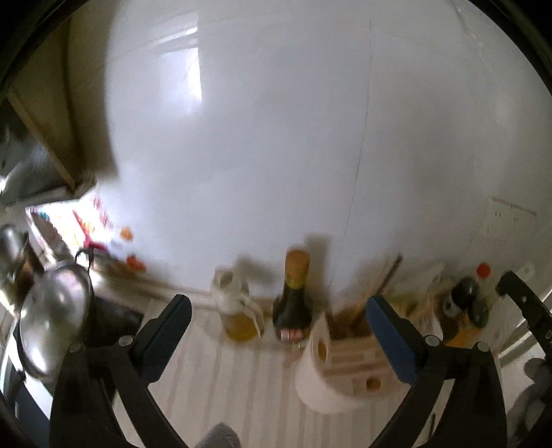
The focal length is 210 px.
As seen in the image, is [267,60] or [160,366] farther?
[267,60]

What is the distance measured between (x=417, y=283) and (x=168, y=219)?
0.445 metres

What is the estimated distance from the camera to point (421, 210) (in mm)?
247

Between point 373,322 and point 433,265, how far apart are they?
1.062ft

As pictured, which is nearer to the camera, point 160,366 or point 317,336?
point 160,366

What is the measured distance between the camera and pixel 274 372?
34.5 cm

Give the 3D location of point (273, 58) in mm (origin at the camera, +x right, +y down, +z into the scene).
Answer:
(-4, -171, 152)

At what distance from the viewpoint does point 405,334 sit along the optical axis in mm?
68

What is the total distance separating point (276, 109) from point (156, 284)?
46.5cm

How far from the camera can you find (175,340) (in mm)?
83

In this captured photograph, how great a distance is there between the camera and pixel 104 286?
1.530 feet

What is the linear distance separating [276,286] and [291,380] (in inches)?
7.56

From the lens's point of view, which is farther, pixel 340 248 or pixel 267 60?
pixel 340 248

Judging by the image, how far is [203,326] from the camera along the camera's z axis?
41.6 cm

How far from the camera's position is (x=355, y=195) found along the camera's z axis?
0.817ft

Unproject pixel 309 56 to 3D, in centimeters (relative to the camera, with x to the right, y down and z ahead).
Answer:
(3.1, -17.1, 14.7)

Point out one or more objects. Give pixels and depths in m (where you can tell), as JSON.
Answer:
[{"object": "wooden utensil holder", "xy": [355, 341], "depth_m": 0.211}, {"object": "paper roll", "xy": [316, 390], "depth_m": 0.205}, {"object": "dark sauce bottle", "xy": [293, 293], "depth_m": 0.300}, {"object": "red cap", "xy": [483, 271]}, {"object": "steel kettle", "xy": [55, 307]}, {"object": "oil jar", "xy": [238, 310], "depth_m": 0.321}]

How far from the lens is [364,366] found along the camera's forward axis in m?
0.187
